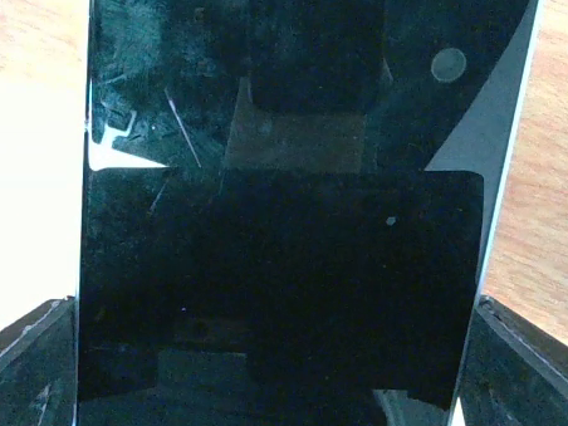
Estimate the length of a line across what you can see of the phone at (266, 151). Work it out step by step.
Real size ≈ 7.0 cm
Edges: (85, 144), (507, 161)
Size in pixels = √((507 - 85)² + (161 - 144)²) = 422 px
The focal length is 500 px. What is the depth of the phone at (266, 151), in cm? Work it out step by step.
Distance from the camera = focal length × real size / size in pixels = 500 × 7.0 / 422 = 8.3 cm
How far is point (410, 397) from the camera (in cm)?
8.9
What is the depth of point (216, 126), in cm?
8.2
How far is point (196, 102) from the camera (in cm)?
8.1
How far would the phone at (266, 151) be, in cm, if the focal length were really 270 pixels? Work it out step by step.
Distance from the camera = focal length × real size / size in pixels = 270 × 7.0 / 422 = 4.5 cm
